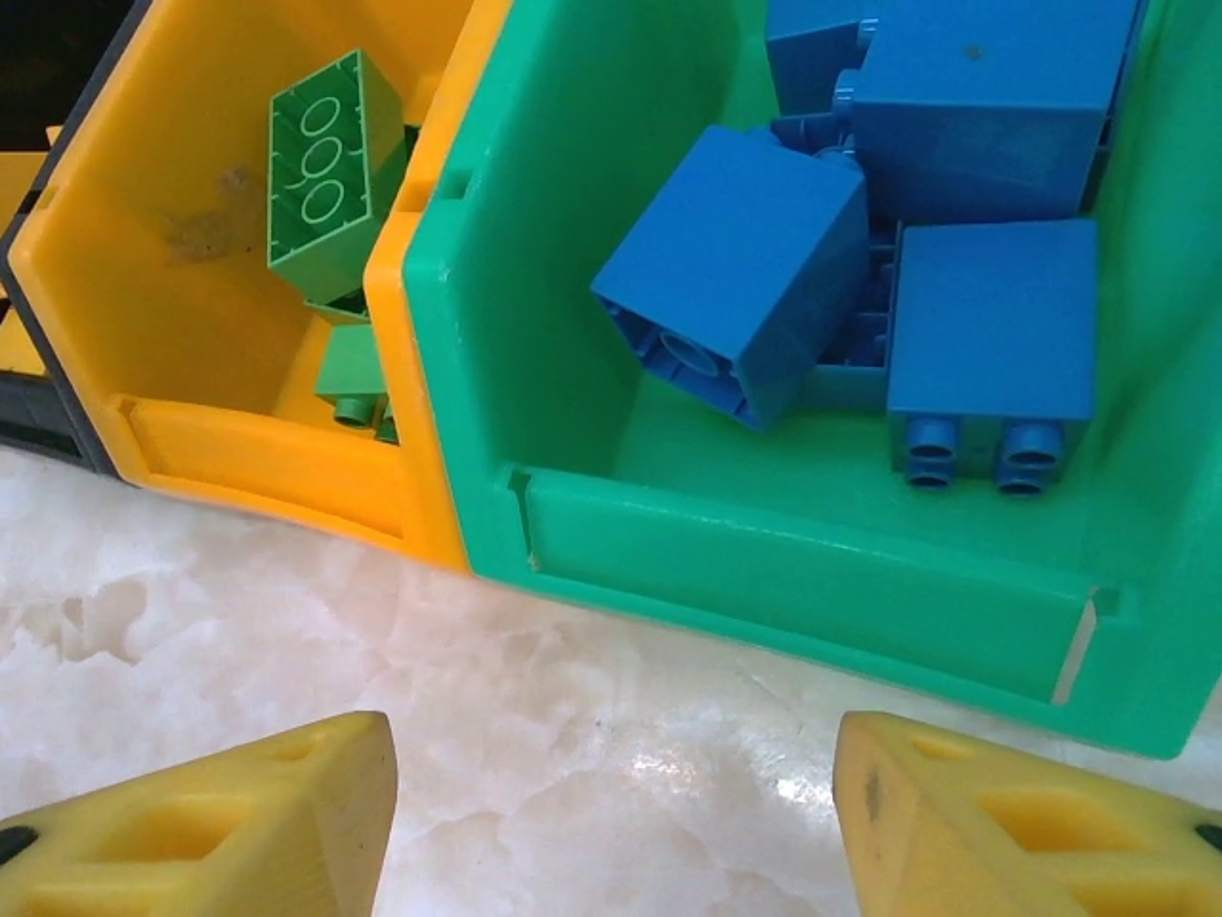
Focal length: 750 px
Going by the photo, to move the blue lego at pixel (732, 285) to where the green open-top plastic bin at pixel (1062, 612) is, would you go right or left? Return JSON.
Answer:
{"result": "right"}
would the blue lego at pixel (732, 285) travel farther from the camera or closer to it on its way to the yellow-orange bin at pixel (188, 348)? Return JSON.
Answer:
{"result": "farther"}
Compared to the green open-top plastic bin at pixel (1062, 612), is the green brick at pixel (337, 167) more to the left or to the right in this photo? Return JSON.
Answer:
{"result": "left"}
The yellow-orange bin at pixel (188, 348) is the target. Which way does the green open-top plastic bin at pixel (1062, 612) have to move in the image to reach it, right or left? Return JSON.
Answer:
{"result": "left"}
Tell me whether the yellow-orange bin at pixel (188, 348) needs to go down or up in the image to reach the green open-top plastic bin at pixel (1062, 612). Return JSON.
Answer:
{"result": "down"}
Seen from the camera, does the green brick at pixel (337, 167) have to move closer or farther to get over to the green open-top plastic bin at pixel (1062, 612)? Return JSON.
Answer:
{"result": "closer"}
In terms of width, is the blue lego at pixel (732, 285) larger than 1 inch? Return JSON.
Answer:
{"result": true}
